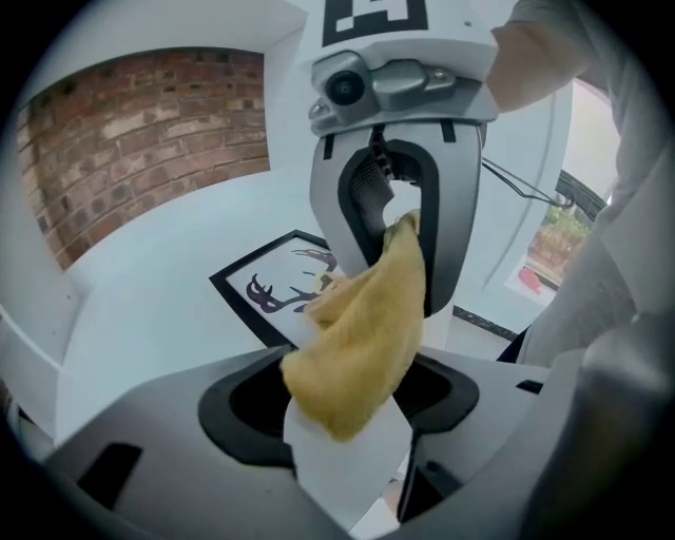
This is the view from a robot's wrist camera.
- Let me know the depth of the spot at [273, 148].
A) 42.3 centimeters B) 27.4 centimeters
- A) 42.3 centimeters
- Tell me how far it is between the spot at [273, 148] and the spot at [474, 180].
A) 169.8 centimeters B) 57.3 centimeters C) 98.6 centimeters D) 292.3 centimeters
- B) 57.3 centimeters
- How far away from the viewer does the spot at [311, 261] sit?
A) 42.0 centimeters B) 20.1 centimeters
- B) 20.1 centimeters
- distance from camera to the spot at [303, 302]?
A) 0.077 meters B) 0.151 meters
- B) 0.151 meters
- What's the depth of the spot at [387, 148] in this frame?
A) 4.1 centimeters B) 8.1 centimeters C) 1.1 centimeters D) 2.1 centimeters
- B) 8.1 centimeters
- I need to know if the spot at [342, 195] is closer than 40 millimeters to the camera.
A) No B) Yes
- A) No
